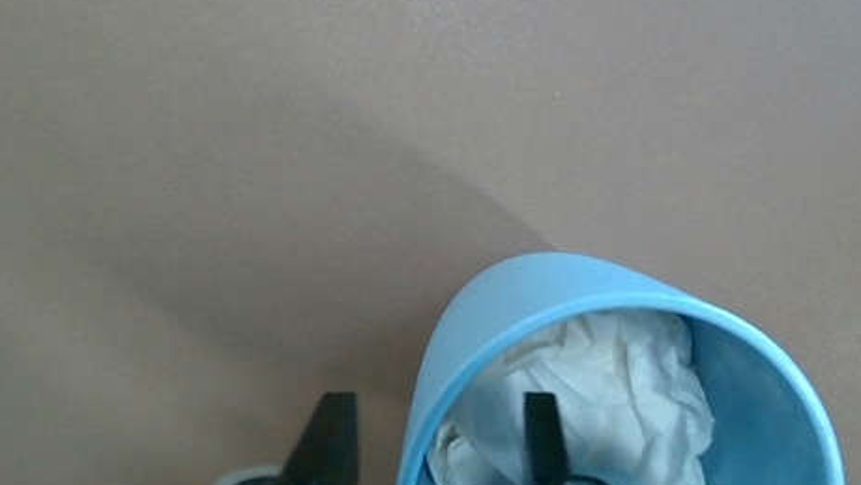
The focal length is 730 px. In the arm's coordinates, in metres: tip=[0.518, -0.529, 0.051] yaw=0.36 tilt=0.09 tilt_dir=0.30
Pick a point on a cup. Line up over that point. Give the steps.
Cup: pixel (773, 455)
Going straight down, the gripper lands at: (437, 429)
Offset right in the image ≈ 0.072 m
Offset up in the image ≈ -0.002 m
Image right, in the arm's axes = (cos(yaw), sin(yaw)) = (cos(0.36), sin(0.36)) = (0.936, 0.352)
Image up, in the arm's axes = (-sin(yaw), cos(yaw)) = (-0.352, 0.936)
Move = offset right · image right + offset up · image up = 0.072 · (0.936, 0.352) + (-0.002) · (-0.352, 0.936) = (0.068, 0.023) m
Target = tip + move = (0.518, -0.529) + (0.068, 0.023) = (0.586, -0.506) m
Length of the move = √(0.068² + 0.023²) = 0.072 m
Lined up already (within 0.02 m)? 0.072 ≥ 0.02, so no
